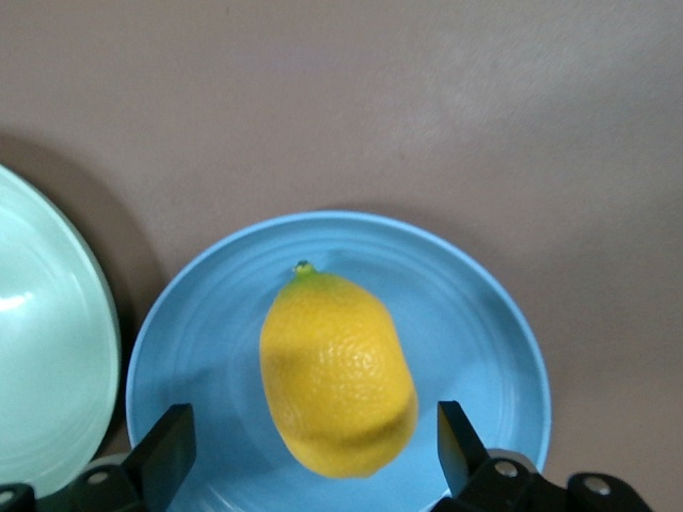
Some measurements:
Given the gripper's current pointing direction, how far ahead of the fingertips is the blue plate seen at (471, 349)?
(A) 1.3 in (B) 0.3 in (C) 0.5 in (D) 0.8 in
(A) 1.3 in
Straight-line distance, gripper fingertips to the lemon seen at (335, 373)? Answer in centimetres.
2.3 cm.
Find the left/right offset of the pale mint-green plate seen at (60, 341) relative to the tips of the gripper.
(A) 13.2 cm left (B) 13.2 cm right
(A) 13.2 cm left
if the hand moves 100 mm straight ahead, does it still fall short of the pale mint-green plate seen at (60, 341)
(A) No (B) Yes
(A) No
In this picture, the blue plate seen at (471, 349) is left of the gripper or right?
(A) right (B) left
(A) right
